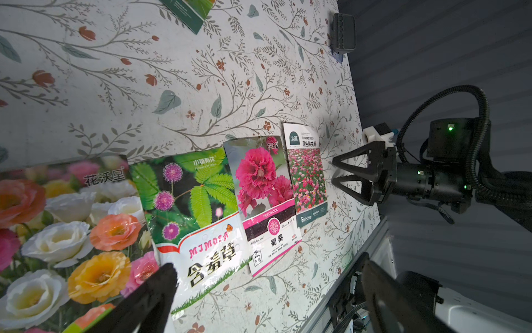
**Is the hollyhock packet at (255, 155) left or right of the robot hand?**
left

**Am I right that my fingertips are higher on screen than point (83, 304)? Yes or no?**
Yes.

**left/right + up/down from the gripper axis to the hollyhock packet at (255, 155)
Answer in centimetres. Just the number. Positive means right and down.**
[-1.5, 2.5]

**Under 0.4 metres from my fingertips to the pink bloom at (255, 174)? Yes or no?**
Yes.

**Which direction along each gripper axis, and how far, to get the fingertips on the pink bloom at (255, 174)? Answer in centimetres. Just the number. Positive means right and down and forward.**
[-1.5, 4.7, 18.0]

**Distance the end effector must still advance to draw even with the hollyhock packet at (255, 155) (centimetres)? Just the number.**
19.6

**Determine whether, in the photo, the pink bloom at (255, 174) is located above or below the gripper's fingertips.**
Above.

